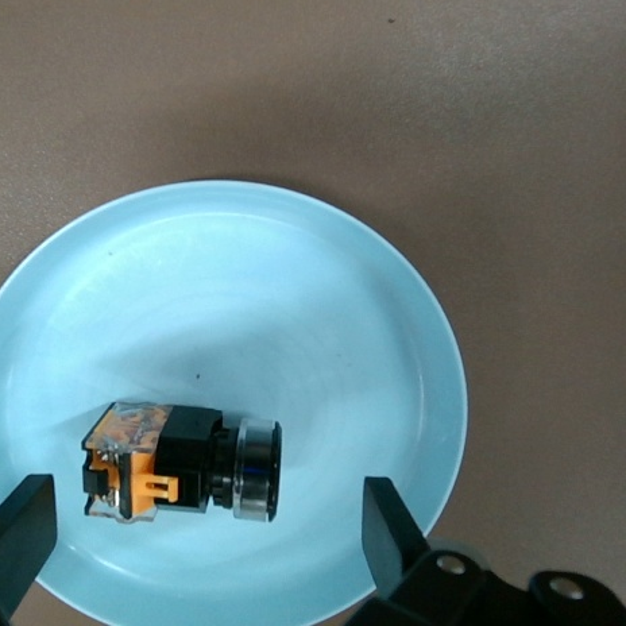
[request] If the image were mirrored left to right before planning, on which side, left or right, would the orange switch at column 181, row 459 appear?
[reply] Right.
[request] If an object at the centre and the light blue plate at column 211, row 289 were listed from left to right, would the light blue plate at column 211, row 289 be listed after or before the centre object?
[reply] Before.
